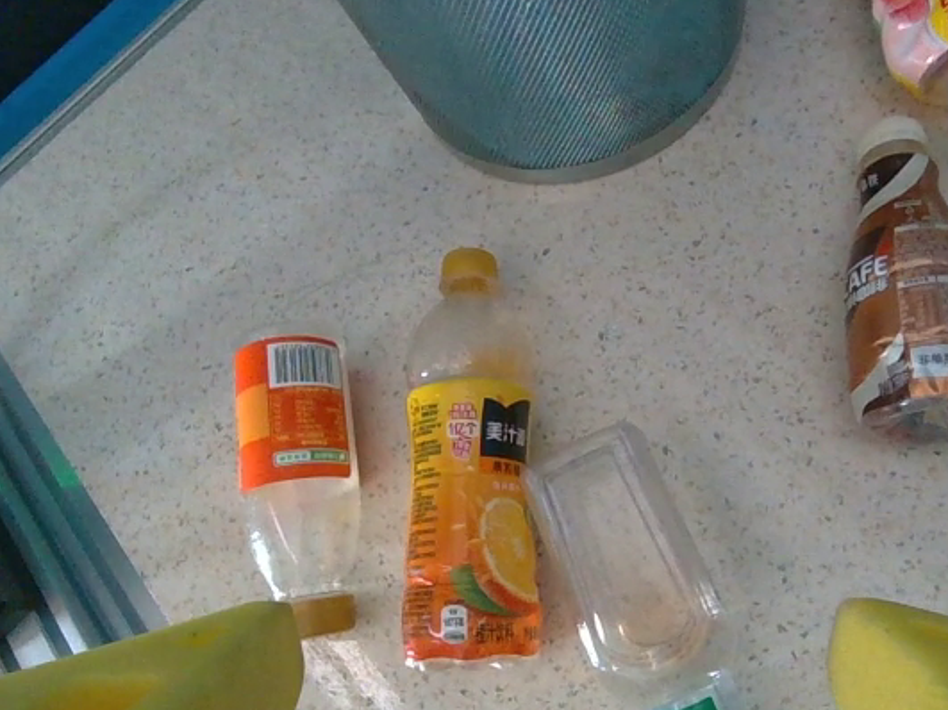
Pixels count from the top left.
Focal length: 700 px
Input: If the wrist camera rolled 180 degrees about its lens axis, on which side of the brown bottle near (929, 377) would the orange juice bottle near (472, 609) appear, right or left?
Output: right
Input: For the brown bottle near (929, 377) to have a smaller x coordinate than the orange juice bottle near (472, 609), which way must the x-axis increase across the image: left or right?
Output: left
